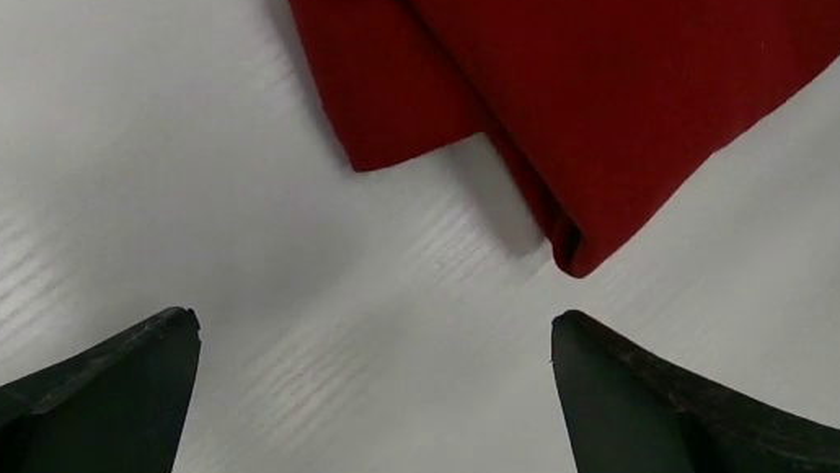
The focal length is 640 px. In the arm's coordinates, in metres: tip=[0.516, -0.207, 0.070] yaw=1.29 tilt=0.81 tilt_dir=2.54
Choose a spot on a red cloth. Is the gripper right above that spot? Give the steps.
Red cloth: pixel (607, 8)
Where the gripper would land: (329, 278)
Gap right in the picture ≈ 0.073 m
Gap up in the picture ≈ 0.077 m
Picture right, in the arm's axes = (cos(yaw), sin(yaw)) = (cos(1.29), sin(1.29)) = (0.277, 0.961)
Picture up, in the arm's axes = (-sin(yaw), cos(yaw)) = (-0.961, 0.277)
Move = gap right × picture right + gap up × picture up = 0.073 × (0.277, 0.961) + 0.077 × (-0.961, 0.277) = (-0.054, 0.091) m
Target = tip + move = (0.516, -0.207) + (-0.054, 0.091) = (0.462, -0.116) m
Length of the move = √((-0.054)² + 0.091²) = 0.106 m
Lined up (within 0.02 m)? 0.106 ≥ 0.02, so no
